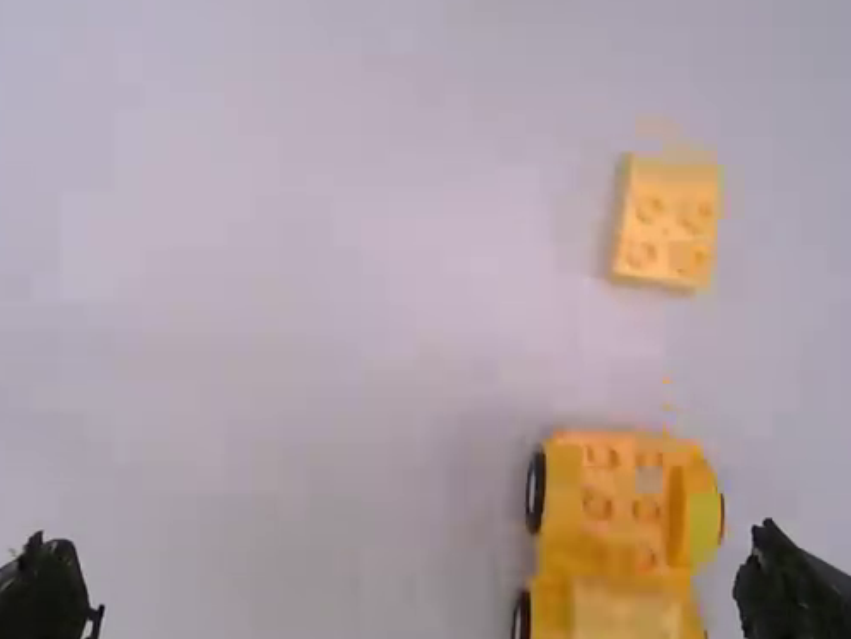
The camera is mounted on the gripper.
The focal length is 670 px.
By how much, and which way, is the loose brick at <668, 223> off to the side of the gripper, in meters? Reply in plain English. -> Laterally, the loose brick at <668, 223> lies away from the gripper tips by 0.089 meters to the right.
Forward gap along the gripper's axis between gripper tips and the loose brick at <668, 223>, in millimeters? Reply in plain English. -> For the fingertips to be even with the loose brick at <668, 223>, the arm must advance 149 millimeters.
